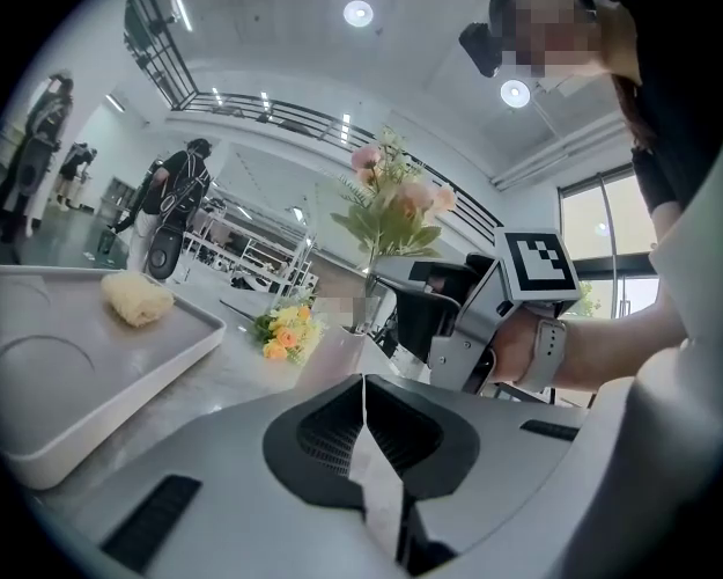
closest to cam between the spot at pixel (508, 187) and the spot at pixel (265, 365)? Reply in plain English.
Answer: For the spot at pixel (508, 187) versus the spot at pixel (265, 365), closer to the camera is the spot at pixel (265, 365).
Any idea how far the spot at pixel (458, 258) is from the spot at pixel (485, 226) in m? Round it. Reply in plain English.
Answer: The spot at pixel (485, 226) lies at a distance from the spot at pixel (458, 258) of about 1.0 meters.
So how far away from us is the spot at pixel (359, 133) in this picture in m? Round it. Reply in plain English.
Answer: The z-distance from the camera to the spot at pixel (359, 133) is 2.4 meters.
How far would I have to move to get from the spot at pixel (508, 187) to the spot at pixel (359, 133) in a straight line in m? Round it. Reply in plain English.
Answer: Between the spot at pixel (508, 187) and the spot at pixel (359, 133), the distance is 3.4 meters.
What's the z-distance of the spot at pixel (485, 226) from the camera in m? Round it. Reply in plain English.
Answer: The range from the camera to the spot at pixel (485, 226) is 2.9 meters.
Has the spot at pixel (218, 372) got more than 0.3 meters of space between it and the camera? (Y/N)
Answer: N
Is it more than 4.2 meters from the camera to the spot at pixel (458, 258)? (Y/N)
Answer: N
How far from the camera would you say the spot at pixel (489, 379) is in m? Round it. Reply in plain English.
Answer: From where the picture was taken, the spot at pixel (489, 379) is about 0.1 meters away.
